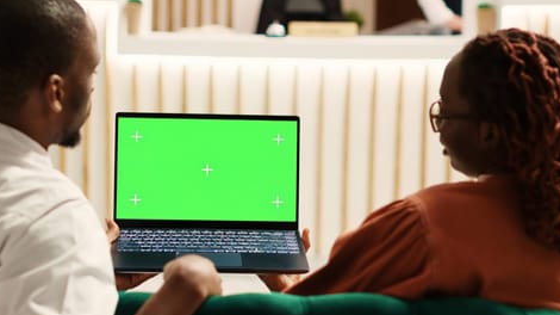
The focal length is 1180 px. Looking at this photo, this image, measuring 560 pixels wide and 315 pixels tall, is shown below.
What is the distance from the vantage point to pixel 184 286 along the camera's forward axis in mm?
1405

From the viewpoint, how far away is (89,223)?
1440 millimetres

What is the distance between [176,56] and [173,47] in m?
0.08

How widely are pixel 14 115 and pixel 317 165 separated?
297 centimetres

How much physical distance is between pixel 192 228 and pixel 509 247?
1.07 m

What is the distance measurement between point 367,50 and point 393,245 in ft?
8.96

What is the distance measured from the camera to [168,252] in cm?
231

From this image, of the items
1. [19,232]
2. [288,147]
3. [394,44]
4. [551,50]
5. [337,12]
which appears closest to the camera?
[19,232]

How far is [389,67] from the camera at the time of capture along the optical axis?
440 centimetres

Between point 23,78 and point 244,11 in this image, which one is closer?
point 23,78

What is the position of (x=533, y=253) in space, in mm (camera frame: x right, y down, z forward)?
(346, 131, 1612)

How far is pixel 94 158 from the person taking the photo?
4496 millimetres

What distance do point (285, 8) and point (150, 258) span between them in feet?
14.7

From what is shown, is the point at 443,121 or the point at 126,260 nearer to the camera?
the point at 443,121

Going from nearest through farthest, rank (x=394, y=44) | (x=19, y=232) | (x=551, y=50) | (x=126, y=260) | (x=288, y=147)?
(x=19, y=232), (x=551, y=50), (x=126, y=260), (x=288, y=147), (x=394, y=44)

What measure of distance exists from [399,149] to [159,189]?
2018 millimetres

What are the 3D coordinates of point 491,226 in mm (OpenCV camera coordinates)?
(288, 93, 1605)

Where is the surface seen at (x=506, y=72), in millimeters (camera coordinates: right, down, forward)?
(321, -121, 1668)

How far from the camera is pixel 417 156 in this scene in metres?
4.53

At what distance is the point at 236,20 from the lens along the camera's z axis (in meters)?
7.62

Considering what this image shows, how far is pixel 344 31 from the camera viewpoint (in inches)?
174

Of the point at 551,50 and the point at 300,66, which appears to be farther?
the point at 300,66

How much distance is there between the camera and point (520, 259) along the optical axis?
160 centimetres
